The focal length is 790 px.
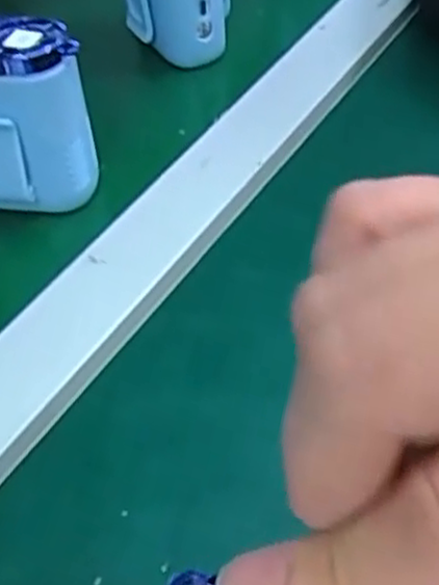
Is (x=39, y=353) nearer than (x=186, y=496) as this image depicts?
No

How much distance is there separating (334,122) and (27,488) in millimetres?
251

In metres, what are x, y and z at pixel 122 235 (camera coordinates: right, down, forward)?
(-0.043, -0.026, 0.355)

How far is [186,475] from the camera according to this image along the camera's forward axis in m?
0.281

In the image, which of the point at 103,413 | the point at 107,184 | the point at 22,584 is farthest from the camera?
the point at 107,184

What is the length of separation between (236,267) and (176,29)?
16.9 centimetres

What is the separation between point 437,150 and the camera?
1.364 ft

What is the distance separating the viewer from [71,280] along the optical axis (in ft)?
1.122

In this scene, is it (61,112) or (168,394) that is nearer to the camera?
(168,394)

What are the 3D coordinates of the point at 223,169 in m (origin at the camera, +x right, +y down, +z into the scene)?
(0.002, -0.060, 0.383)

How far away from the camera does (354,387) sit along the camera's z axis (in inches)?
4.25

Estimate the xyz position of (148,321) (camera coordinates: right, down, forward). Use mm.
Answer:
(-29, 12, 325)

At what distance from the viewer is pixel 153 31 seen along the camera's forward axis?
44.5 centimetres

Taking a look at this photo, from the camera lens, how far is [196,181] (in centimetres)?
37.7

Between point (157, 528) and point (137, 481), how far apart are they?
0.79 inches

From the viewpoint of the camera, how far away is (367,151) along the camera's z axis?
1.378 feet

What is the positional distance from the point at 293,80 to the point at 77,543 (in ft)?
0.914

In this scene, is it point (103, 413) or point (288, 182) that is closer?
point (103, 413)

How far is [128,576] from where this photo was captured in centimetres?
25.5

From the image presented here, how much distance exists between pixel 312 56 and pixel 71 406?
25.7cm

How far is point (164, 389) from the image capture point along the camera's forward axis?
30.6 cm

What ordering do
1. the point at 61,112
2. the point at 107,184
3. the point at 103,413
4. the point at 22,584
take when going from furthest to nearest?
1. the point at 107,184
2. the point at 61,112
3. the point at 103,413
4. the point at 22,584
